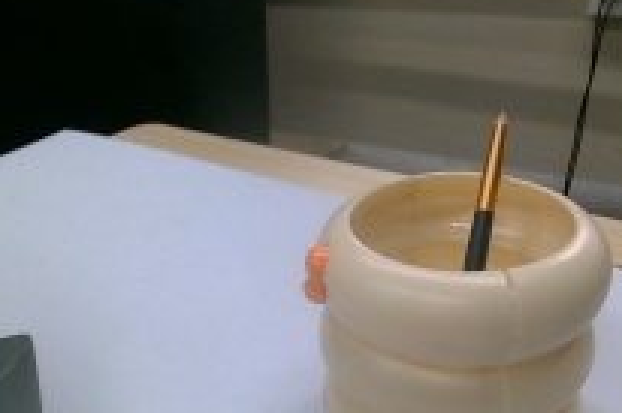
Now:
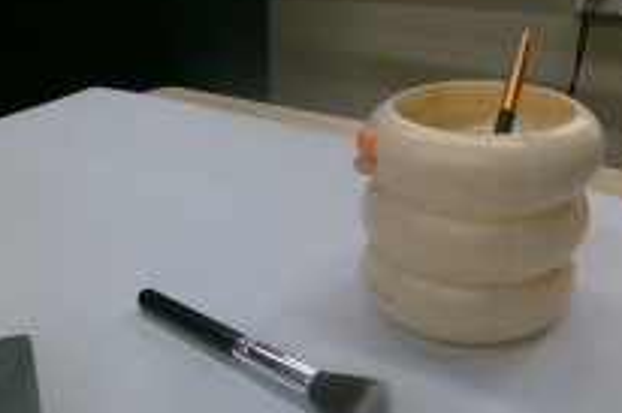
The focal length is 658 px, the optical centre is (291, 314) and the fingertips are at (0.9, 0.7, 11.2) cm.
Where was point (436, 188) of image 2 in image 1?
[399, 332]
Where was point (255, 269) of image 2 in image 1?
[209, 381]
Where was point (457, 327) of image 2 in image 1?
out of view
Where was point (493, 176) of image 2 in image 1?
[468, 323]
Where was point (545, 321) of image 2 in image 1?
out of view
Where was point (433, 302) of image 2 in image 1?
out of view
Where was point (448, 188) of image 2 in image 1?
[414, 333]
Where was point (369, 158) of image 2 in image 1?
[320, 286]
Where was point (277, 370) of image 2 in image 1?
out of view
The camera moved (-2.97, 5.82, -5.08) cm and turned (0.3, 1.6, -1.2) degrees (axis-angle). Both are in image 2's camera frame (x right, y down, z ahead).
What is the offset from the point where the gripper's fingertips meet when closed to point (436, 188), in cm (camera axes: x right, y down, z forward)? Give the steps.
Same point in image 1: (399, 332)
Lens distortion: small
With the camera's turn undone = (399, 332) rotated by (-0.3, -1.6, 1.2) degrees = (380, 337)
Shift in y = 337 - 188 = 149 px
Pixels from centre = 337 - 314 = 23 px
Depth = (focal length · move down - pixels from centre · move ahead) / shift = (658 · 5.82 - 23 · (-5.08)) / 149 = (3829.56 - (-116.84)) / 149 = 3946.4 / 149 = 26.5 cm
Right of the camera = (x - centre x) · depth / focal length = (436 - 291) · 26.5 / 658 = 5.8 cm
Down from the camera = (y - centre y) · depth / focal length = (188 - 314) · 26.5 / 658 = -5.1 cm
Offset = (right, down, depth) - fingertips = (5.8, -5.1, 26.5) - (0.9, 0.7, 11.2) = (4.9, -5.8, 15.3) cm
Is that point where the fingertips would close? no
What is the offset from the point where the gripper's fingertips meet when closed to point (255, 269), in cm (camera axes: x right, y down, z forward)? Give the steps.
Same point in image 1: (209, 381)
Lens distortion: small
With the camera's turn undone = (209, 381) rotated by (-0.3, -1.6, 1.2) degrees = (189, 383)
Shift in y = 383 - 269 = 114 px
Pixels from centre = 383 - 314 = 69 px
Depth = (focal length · move down - pixels from centre · move ahead) / shift = (658 · 5.82 - 69 · (-5.08)) / 114 = (3829.56 - (-350.52)) / 114 = 4180.08 / 114 = 36.7 cm
Right of the camera = (x - centre x) · depth / focal length = (255 - 291) · 36.7 / 658 = -2.0 cm
Down from the camera = (y - centre y) · depth / focal length = (269 - 314) · 36.7 / 658 = -2.5 cm
Offset = (right, down, depth) - fingertips = (-2.0, -2.5, 36.7) - (0.9, 0.7, 11.2) = (-2.9, -3.2, 25.5) cm
Is that point where the fingertips would close? no
